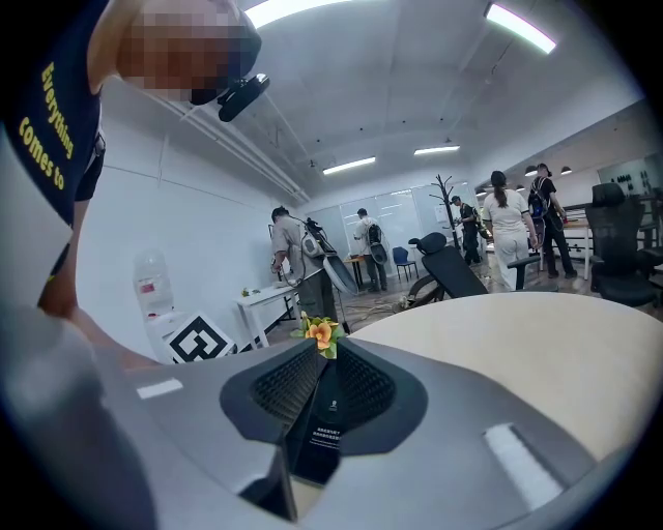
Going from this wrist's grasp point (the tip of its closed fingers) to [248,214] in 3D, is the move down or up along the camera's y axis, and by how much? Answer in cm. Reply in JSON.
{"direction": "up", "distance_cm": 86.9}

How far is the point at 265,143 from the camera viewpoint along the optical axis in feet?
8.82

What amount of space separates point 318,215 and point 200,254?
11.643ft

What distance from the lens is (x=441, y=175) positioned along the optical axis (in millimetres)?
3758

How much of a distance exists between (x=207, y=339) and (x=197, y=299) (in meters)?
1.78

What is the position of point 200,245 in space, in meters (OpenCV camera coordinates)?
(-1.516, -0.187, 1.511)

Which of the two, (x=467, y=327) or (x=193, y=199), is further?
(x=193, y=199)

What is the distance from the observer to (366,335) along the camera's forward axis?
467mm

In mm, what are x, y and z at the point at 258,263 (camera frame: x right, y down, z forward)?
(-1220, 27, 2506)

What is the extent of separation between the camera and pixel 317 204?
4590 mm

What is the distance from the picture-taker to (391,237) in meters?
4.25

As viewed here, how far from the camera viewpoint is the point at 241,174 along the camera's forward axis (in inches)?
95.76

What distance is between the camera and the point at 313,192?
4.57 metres

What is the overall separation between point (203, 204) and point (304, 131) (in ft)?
8.60

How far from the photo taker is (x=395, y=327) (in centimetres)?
47.2

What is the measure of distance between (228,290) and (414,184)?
507.9 centimetres

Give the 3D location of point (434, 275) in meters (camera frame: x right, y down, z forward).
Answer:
(0.568, 0.077, 0.764)

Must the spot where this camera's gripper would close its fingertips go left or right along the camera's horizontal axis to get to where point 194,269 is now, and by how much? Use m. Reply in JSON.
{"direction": "left", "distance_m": 1.475}

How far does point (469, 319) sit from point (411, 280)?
335.9 cm

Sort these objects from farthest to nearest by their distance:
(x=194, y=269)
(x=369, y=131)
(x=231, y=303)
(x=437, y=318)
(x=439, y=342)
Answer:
(x=369, y=131)
(x=231, y=303)
(x=194, y=269)
(x=437, y=318)
(x=439, y=342)

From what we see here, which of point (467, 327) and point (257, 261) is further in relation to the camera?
point (257, 261)

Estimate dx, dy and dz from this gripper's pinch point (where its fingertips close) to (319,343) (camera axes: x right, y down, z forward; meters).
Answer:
(-0.016, 0.115, 0.194)

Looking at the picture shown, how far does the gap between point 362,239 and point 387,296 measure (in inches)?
49.54

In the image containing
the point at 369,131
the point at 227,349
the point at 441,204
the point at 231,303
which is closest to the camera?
the point at 227,349

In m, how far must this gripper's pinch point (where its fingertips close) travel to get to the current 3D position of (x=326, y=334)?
0.23

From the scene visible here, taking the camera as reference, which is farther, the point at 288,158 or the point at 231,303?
the point at 288,158

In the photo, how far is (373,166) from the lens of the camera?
414.0 cm
